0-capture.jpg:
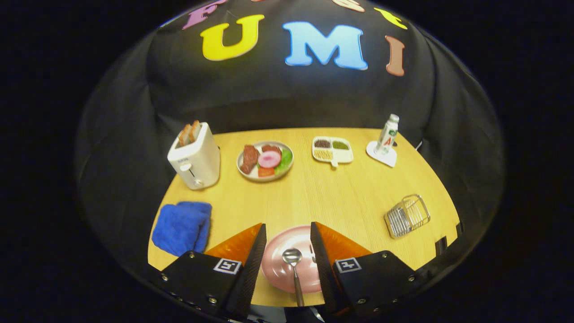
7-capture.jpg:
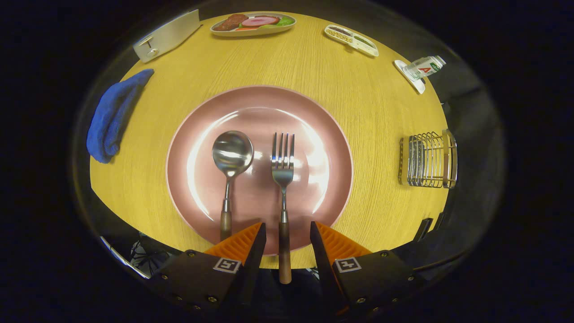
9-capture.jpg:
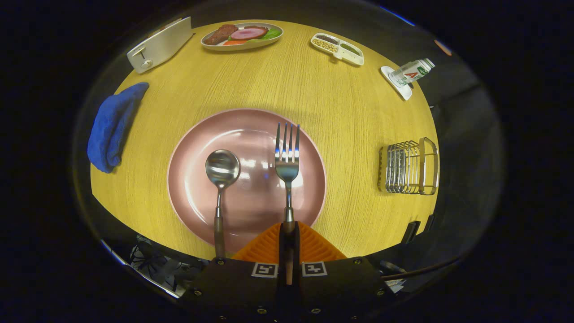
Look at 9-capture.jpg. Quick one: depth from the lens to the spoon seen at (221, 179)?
17.4 cm
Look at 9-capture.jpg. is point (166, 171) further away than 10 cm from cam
yes
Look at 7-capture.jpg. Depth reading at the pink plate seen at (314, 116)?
16.9 cm
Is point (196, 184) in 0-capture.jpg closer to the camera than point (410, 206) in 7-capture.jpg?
no
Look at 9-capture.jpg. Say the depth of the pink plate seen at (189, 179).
16.9 cm
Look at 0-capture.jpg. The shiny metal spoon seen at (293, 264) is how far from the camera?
25.5 cm
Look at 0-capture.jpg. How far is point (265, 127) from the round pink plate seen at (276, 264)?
69.8 cm
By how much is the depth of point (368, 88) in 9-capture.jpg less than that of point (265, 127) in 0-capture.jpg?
45.5 cm
